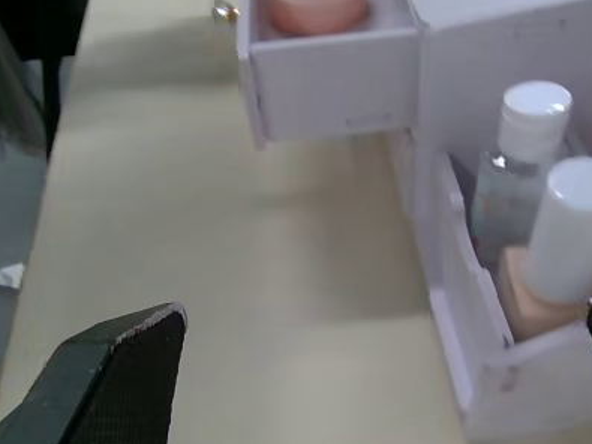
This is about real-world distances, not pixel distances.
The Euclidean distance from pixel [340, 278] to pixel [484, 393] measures 118 mm.
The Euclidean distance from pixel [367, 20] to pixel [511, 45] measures 101 mm.
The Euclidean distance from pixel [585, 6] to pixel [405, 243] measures 141 mm.
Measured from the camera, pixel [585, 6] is 241 mm away.
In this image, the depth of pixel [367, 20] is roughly 330 mm.
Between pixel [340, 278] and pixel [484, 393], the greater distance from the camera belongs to pixel [340, 278].
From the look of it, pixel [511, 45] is 250 mm from the camera.
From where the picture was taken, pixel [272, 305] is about 305 mm away.
